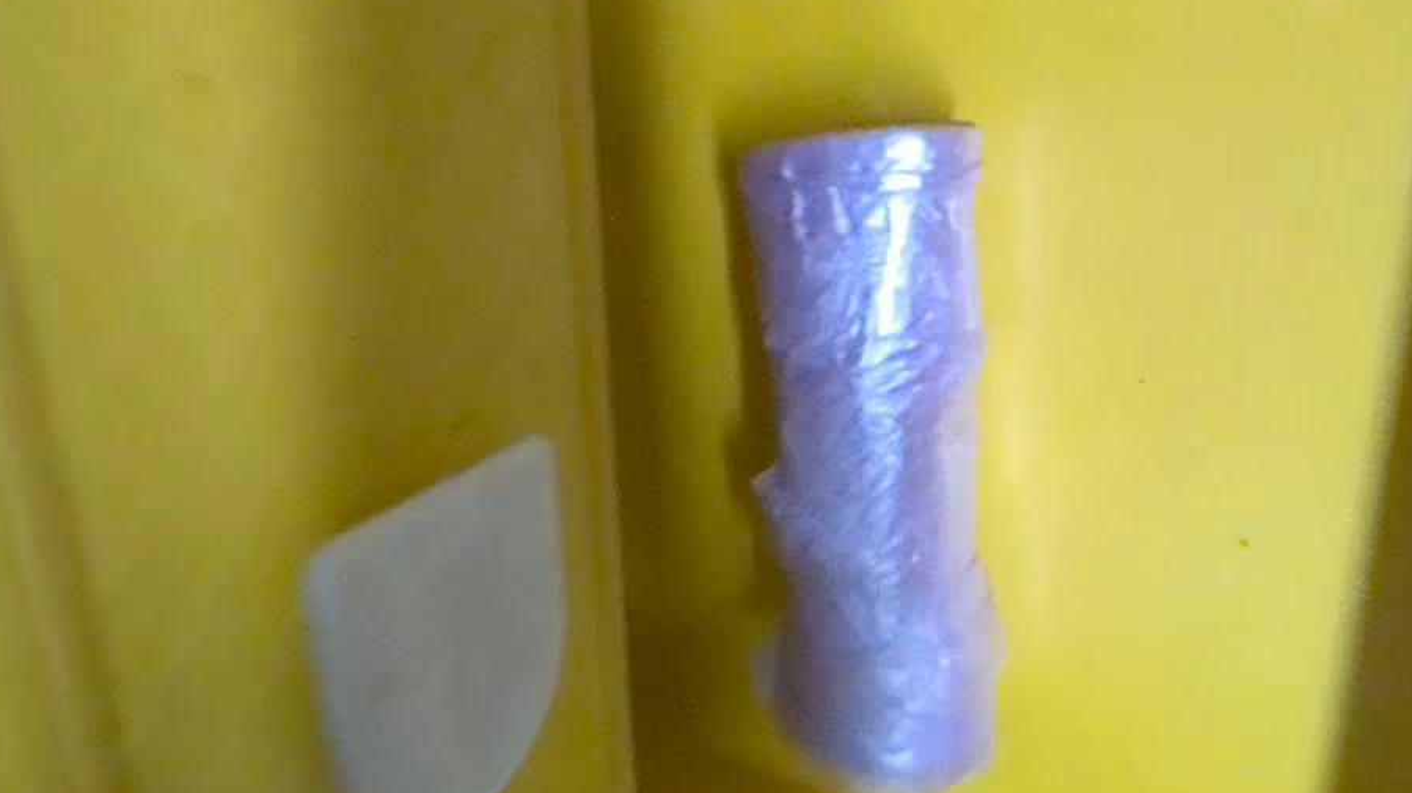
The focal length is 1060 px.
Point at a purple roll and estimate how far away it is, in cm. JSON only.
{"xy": [880, 668], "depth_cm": 16.7}
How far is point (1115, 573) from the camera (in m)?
0.178
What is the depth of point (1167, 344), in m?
0.164
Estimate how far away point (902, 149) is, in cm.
14.9
